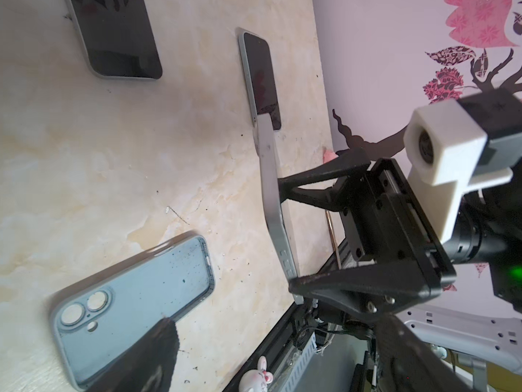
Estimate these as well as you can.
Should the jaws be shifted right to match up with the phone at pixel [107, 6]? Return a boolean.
false
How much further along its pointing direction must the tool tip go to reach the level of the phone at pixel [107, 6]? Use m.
0.216
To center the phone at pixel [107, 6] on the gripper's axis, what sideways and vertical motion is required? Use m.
left by 0.154; up by 0.130
